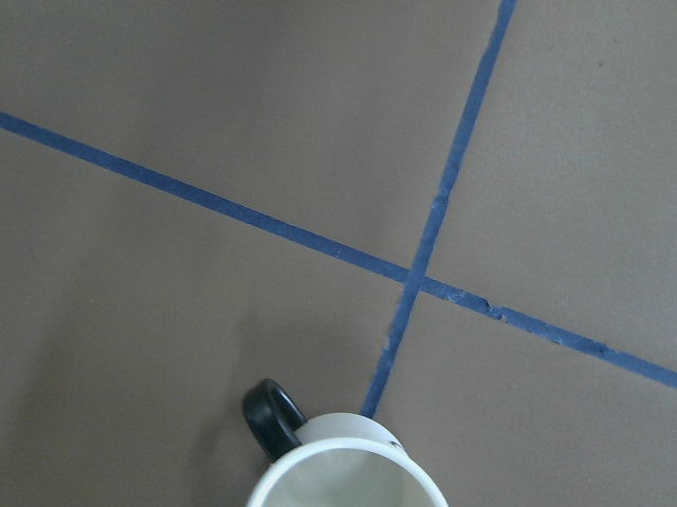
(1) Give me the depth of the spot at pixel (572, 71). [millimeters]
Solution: 331 millimeters
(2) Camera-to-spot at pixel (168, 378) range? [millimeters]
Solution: 304 millimeters
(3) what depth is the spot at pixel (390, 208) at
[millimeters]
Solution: 319 millimeters
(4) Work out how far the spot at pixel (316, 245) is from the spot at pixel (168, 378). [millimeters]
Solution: 124 millimeters
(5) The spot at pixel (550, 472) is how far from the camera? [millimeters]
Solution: 302 millimeters
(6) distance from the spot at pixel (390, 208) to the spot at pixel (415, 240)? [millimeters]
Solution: 26 millimeters
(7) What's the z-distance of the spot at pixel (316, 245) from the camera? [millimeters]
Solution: 315 millimeters
